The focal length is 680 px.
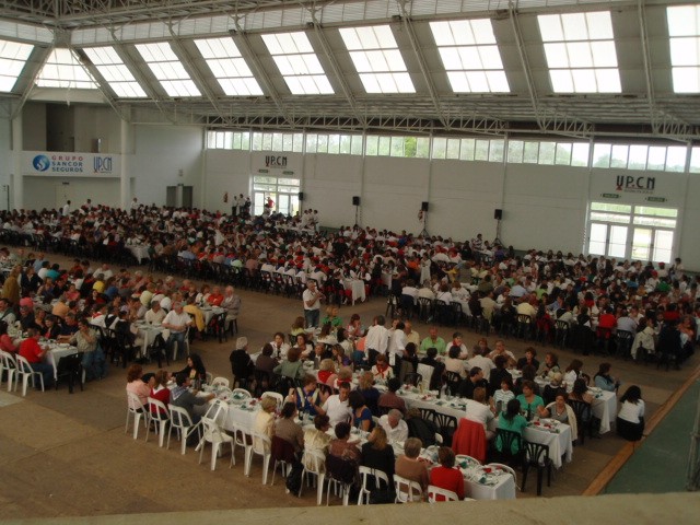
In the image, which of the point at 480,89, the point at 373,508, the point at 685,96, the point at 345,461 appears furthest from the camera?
the point at 480,89

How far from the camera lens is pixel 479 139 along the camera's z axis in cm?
3122

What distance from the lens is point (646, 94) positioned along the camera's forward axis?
2077 cm

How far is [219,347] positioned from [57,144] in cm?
2860

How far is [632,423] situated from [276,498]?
5414 millimetres

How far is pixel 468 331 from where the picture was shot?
56.6 ft

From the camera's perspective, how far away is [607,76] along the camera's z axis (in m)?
21.0

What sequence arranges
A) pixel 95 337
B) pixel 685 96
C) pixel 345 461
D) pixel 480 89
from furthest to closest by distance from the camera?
1. pixel 480 89
2. pixel 685 96
3. pixel 95 337
4. pixel 345 461

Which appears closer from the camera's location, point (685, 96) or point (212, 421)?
point (212, 421)

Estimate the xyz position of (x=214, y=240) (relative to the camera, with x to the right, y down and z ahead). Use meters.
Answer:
(-5.05, -0.84, 25.28)

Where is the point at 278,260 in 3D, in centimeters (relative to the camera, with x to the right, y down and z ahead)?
(-217, -5, 2052)

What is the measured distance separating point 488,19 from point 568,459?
1562 cm

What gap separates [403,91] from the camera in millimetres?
25953

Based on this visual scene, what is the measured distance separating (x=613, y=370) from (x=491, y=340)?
9.81 feet

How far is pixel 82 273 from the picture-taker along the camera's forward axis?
54.5 feet

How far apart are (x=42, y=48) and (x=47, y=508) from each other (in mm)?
29077

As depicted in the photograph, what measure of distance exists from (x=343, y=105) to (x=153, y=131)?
14042 mm

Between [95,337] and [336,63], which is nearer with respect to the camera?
[95,337]

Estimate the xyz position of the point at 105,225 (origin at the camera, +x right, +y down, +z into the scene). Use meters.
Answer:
(-9.11, -1.37, 25.19)

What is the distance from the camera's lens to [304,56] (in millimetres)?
26281

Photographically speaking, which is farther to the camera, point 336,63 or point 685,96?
point 336,63

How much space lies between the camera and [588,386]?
35.5 feet

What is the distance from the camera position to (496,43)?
851 inches
